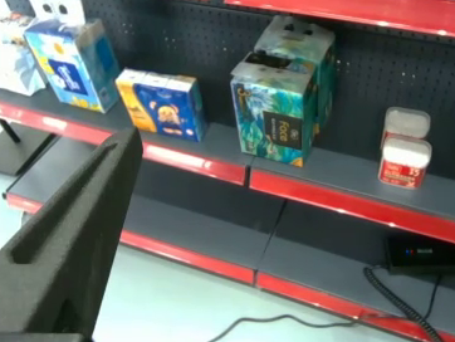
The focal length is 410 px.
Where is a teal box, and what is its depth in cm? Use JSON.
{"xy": [73, 50], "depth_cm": 80.2}
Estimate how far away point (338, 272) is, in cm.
101.6
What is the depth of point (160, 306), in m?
1.163
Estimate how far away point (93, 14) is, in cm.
100.5
